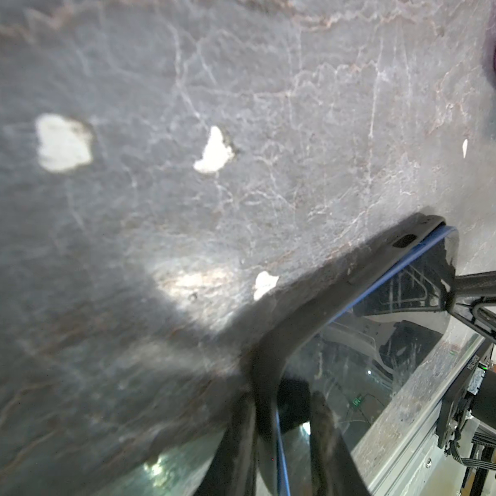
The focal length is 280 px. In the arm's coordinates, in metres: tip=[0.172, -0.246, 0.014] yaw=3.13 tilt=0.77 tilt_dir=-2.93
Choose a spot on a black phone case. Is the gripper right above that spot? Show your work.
Black phone case: at (309, 309)
Going straight down, the gripper lands at: (280, 404)
Error right in the picture ≈ 0.020 m
Error up in the picture ≈ 0.025 m
Picture right, in the arm's axes = (cos(yaw), sin(yaw)) = (cos(3.13), sin(3.13)) = (-1.000, 0.012)
Picture up, in the arm's axes = (-sin(yaw), cos(yaw)) = (-0.012, -1.000)
Move = error right × picture right + error up × picture up = 0.020 × (-1.000, 0.012) + 0.025 × (-0.012, -1.000) = (-0.020, -0.025) m
Target = tip + move = (0.172, -0.246) + (-0.020, -0.025) = (0.152, -0.271) m
Distance to move = √((-0.020)² + (-0.025)²) = 0.032 m
Lined up (within 0.02 m)? 0.032 ≥ 0.02, so no
